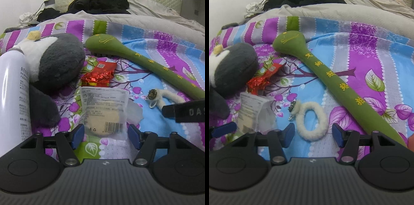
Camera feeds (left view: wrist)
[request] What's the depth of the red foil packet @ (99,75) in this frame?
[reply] 23.0 centimetres.
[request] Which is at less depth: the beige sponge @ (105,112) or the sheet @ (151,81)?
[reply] The beige sponge.
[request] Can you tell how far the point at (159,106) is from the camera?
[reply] 18.6 centimetres.
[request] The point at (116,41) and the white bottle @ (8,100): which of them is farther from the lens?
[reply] The point at (116,41).
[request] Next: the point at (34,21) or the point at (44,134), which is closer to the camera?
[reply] The point at (44,134).
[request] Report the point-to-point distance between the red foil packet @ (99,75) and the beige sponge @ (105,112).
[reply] 9.3 centimetres.
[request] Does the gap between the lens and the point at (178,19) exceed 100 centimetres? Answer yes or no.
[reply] No.
